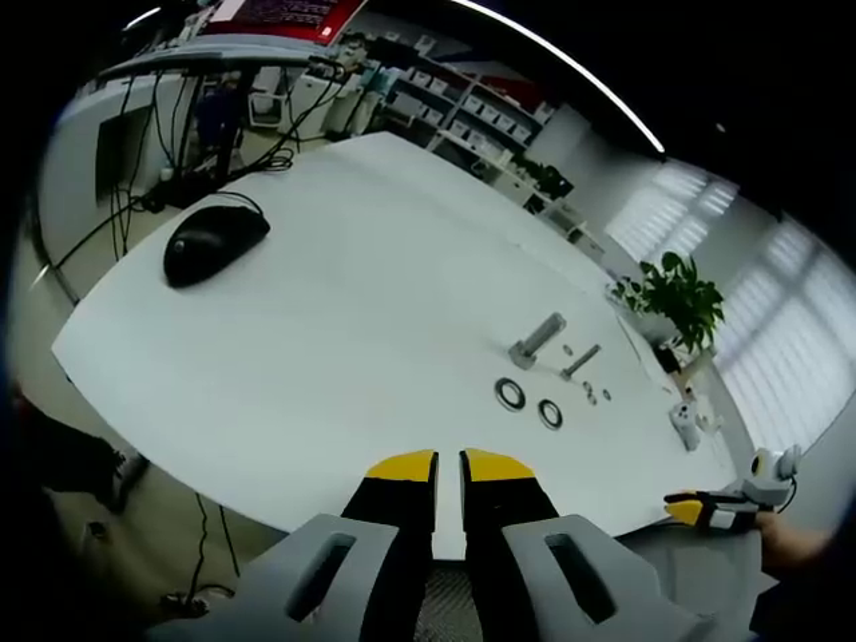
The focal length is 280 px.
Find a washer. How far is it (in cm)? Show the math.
Location: (510, 393)
Edges: (500, 378), (519, 409)
Size in the image = √((519 - 500)² + (409 - 378)²) = 36 px
True size ≈ 3.4 cm
Depth = focal length · true size / size in the image = 280 · 3.4 / 36 = 26.4 cm
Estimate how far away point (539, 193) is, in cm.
303.4
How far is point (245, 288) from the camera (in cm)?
17.7
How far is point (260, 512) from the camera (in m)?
0.096
